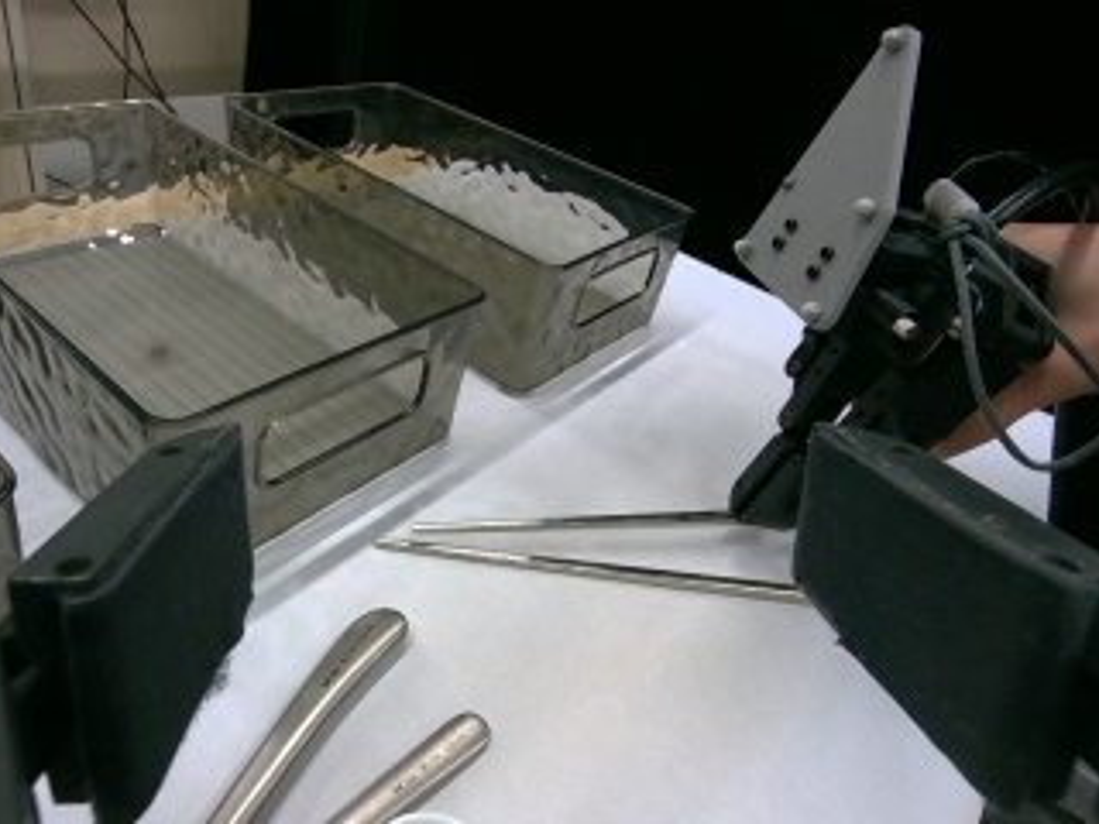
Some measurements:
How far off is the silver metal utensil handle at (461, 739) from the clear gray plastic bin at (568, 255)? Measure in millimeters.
approx 358 mm

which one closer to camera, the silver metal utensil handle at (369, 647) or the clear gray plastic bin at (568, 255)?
It looks like the silver metal utensil handle is nearer.

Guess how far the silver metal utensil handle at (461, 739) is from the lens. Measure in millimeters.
Around 232 mm.

